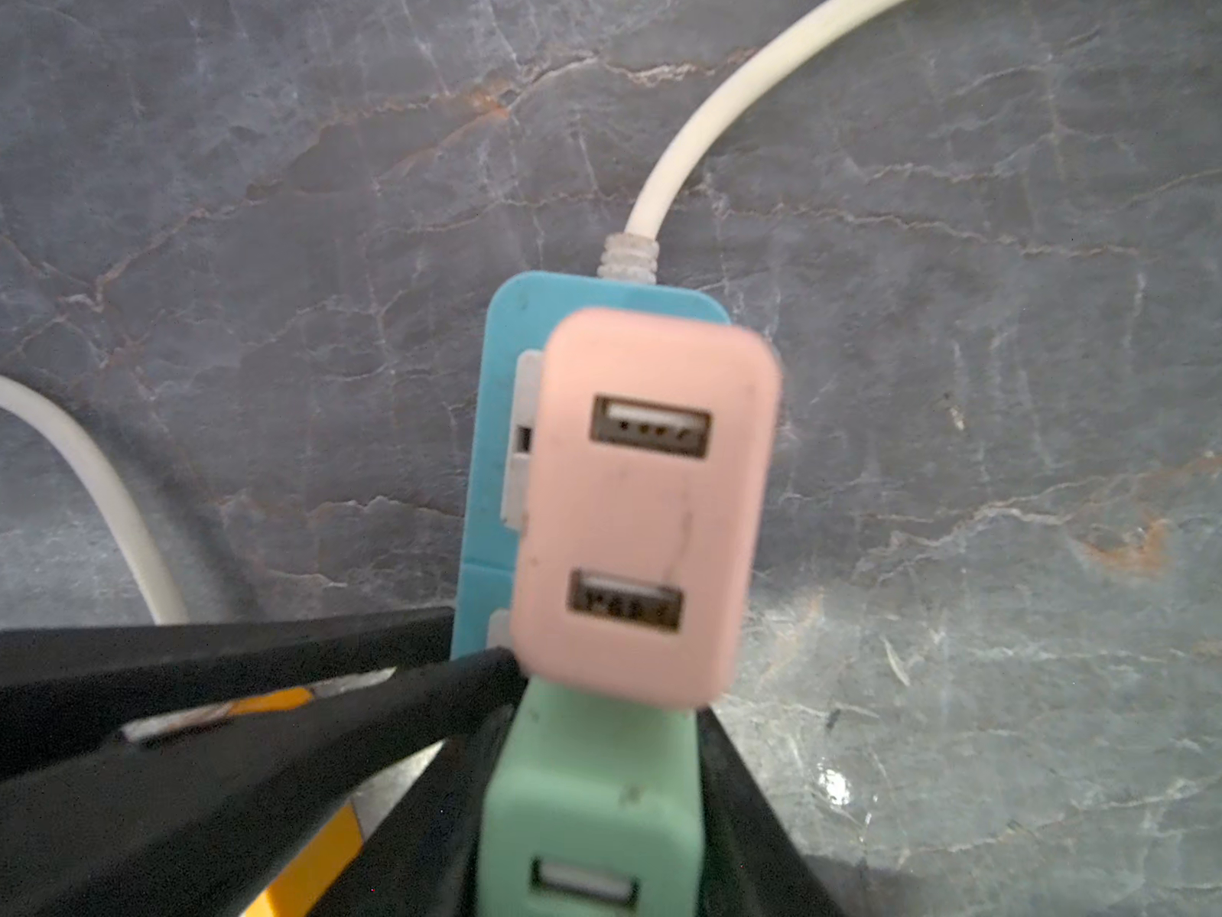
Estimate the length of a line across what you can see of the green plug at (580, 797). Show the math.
True size ≈ 2.5 cm
Edge pixels: (484, 797), (702, 797)
Apparent size = 702 - 484 = 218 px
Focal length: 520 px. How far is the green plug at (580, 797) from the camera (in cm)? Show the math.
Depth = focal length × true size / apparent size = 520 × 2.5 / 218 = 6.0 cm
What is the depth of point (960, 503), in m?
0.12
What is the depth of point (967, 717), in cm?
12.5
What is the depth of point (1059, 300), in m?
0.12
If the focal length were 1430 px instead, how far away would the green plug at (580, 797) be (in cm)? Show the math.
Depth = focal length × true size / apparent size = 1430 × 2.5 / 218 = 16.4 cm
